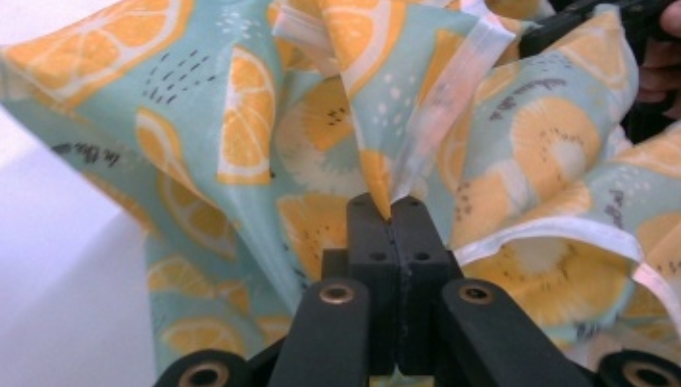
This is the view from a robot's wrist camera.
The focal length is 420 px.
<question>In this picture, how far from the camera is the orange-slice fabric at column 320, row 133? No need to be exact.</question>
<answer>0.14 metres</answer>
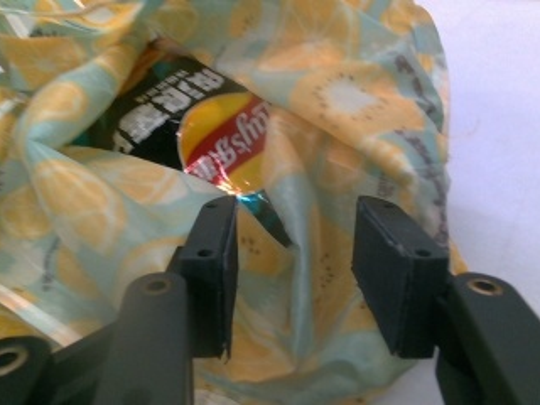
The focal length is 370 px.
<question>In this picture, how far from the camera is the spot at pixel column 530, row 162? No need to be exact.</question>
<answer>0.23 metres</answer>
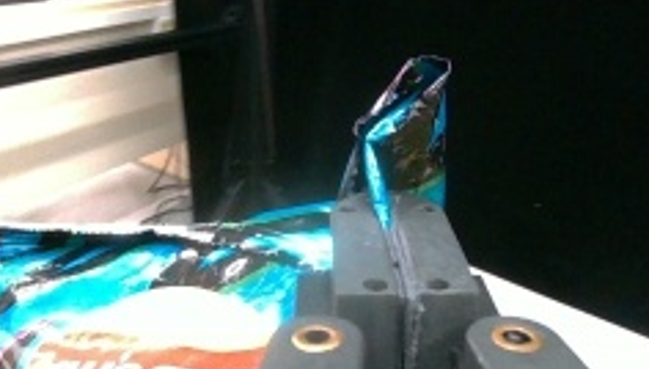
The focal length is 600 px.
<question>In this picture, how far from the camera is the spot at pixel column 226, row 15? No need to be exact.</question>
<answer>1.49 metres</answer>
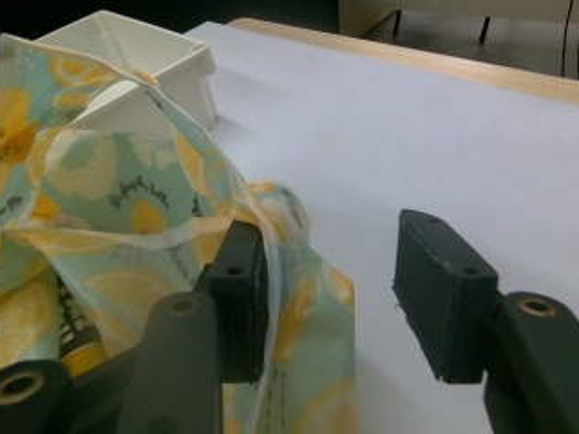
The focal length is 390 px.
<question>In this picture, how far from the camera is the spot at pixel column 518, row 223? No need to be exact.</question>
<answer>0.25 metres</answer>
